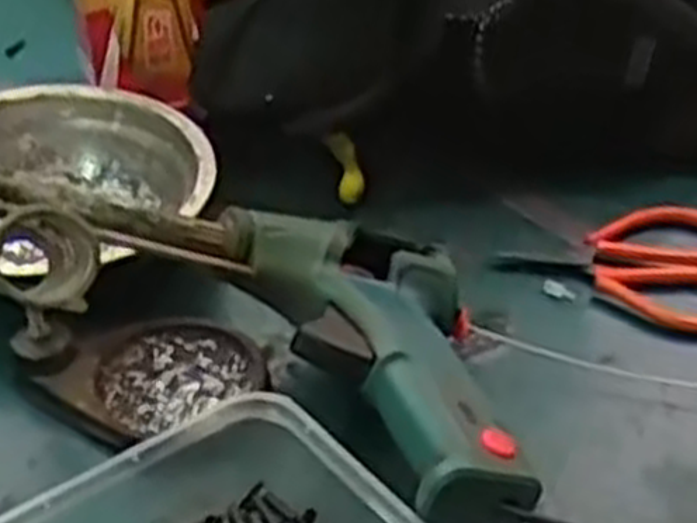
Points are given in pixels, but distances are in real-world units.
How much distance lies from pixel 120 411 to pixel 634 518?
0.191m

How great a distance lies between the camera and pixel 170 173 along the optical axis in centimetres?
50.5

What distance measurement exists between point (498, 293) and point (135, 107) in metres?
0.178

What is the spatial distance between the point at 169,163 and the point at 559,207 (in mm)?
177

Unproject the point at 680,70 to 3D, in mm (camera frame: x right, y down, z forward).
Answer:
(153, -88, 513)

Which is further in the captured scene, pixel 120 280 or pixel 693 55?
pixel 693 55

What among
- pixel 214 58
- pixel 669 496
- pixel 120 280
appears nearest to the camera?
pixel 669 496

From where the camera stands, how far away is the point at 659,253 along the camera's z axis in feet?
1.592

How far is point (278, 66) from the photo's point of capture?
1.643ft

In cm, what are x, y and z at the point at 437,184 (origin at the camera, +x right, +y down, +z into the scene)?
(4.2, -3.5, 52.3)

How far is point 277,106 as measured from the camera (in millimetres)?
509

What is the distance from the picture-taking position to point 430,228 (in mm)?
516

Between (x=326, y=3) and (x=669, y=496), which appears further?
(x=326, y=3)

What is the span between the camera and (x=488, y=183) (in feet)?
1.719

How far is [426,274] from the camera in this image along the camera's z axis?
0.424 metres

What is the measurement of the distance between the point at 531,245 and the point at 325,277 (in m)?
0.131

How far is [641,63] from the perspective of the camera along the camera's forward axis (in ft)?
1.683

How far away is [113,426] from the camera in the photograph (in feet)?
1.341

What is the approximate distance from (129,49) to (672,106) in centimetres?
25.7

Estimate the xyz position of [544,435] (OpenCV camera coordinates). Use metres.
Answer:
(0.073, 0.065, 0.413)

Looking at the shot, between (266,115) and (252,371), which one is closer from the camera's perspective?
(252,371)

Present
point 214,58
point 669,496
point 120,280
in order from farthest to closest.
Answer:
point 214,58
point 120,280
point 669,496

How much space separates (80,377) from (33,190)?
0.257 ft
